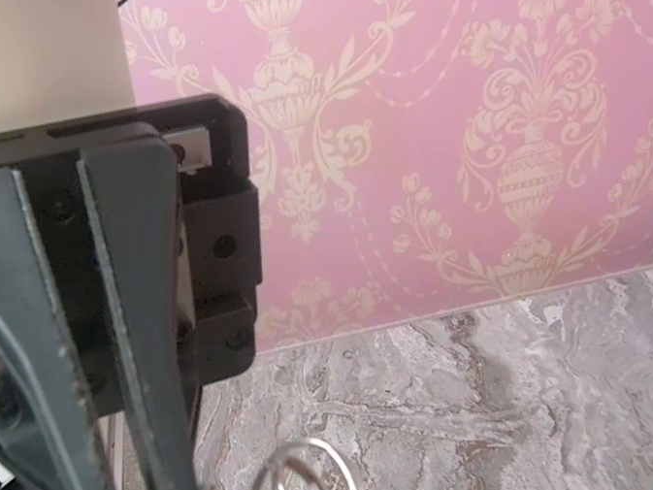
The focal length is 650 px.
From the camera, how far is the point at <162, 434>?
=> 98mm
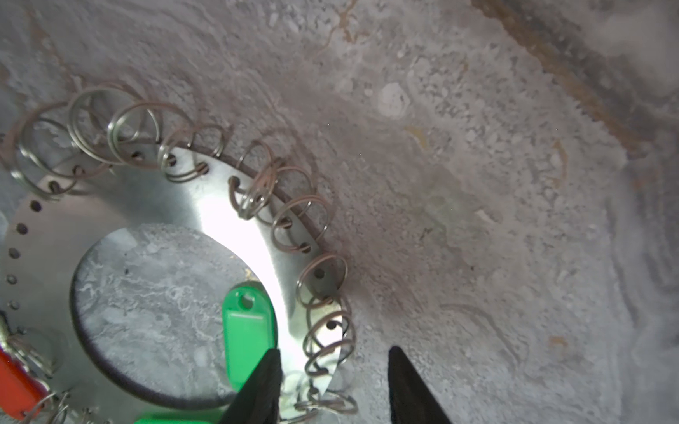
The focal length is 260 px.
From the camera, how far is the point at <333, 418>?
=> 128mm
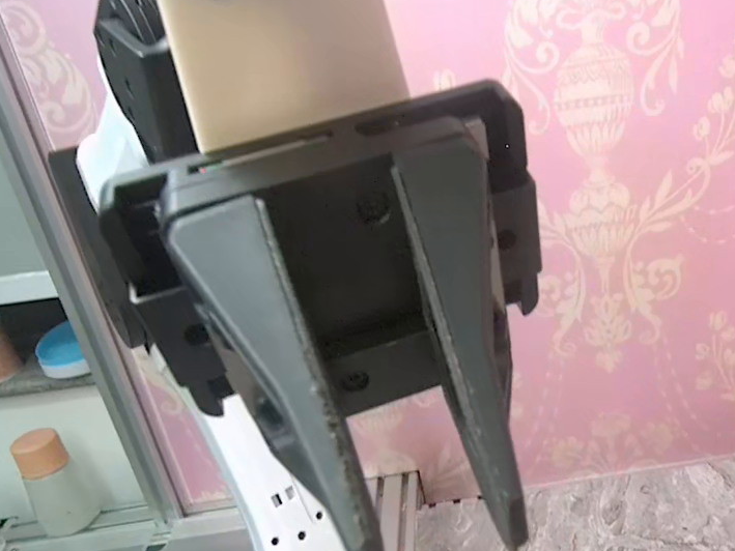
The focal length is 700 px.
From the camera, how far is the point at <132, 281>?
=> 185mm
